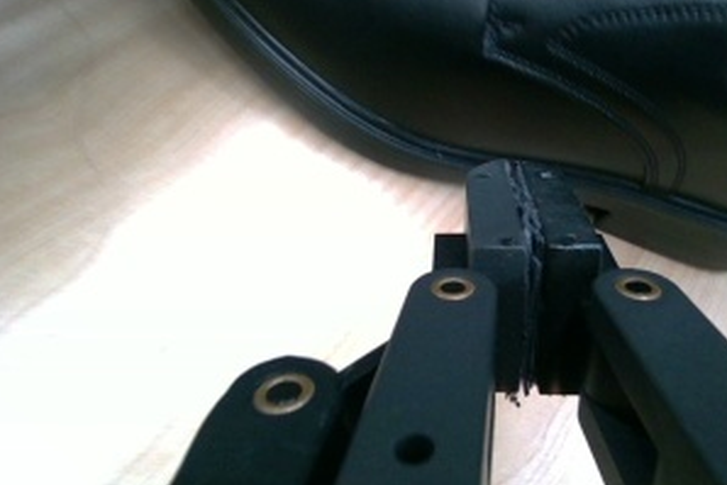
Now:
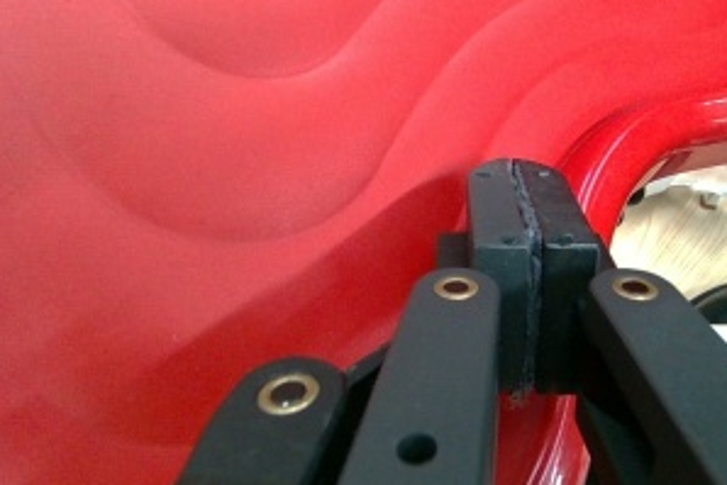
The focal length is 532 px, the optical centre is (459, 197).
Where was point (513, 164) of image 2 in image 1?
moved
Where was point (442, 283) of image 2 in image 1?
on the gripper
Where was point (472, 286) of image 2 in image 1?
on the gripper
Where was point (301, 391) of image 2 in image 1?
on the gripper
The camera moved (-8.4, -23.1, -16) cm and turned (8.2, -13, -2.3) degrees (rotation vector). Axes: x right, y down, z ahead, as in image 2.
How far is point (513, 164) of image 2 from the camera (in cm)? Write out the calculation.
Same point in image 1: it moved, so can't triangulate
Depth by eye ≈ 10.1 cm
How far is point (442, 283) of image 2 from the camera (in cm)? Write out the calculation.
Same point in image 1: it moves with the camera, so can't triangulate
Depth by eye ≈ 7.5 cm
